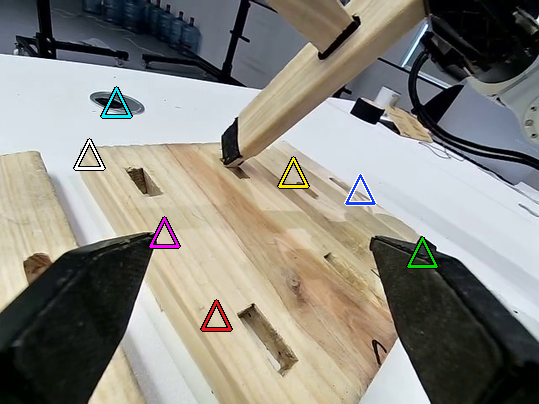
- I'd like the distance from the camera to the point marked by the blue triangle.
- 15.5 inches
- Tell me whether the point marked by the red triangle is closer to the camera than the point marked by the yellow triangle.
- yes
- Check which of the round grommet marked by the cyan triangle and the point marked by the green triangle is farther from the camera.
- the round grommet marked by the cyan triangle
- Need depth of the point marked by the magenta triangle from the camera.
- 6.2 inches
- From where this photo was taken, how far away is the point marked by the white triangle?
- 7.4 inches
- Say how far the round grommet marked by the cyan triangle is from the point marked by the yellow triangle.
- 9.4 inches
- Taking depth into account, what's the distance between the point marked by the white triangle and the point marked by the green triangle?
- 8.6 inches
